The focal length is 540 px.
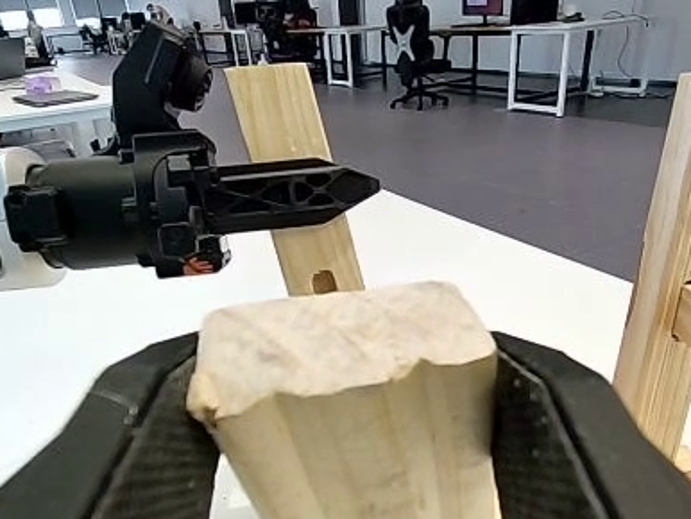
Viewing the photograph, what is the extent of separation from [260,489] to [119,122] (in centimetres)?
19.9

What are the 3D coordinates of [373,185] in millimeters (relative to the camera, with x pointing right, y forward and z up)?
(12, 239, 32)

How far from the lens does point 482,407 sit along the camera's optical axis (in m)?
0.083

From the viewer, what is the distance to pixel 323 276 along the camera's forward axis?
251 mm

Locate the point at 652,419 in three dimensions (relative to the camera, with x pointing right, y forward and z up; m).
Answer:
(0.132, 0.225, -0.069)

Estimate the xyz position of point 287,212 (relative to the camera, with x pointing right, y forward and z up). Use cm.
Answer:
(-2.4, 23.1, 2.0)

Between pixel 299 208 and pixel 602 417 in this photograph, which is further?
pixel 299 208

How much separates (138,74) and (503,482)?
218 millimetres

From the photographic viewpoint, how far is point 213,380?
0.079 metres

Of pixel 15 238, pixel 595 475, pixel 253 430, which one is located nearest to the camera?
pixel 595 475

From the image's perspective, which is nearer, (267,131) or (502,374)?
(502,374)

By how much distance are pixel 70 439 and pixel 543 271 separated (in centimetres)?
57.3

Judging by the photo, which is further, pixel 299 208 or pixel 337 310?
pixel 299 208

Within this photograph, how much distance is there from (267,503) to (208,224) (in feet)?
0.533

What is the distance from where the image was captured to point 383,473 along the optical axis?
0.278ft

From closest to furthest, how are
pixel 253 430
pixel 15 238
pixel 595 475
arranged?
1. pixel 595 475
2. pixel 253 430
3. pixel 15 238

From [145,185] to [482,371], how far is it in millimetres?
187

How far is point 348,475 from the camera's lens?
0.275ft

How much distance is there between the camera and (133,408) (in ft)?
0.222

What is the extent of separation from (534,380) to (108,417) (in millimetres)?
56

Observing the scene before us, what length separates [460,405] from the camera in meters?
0.082

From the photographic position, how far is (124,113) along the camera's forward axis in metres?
0.238

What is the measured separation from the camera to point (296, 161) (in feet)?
0.781
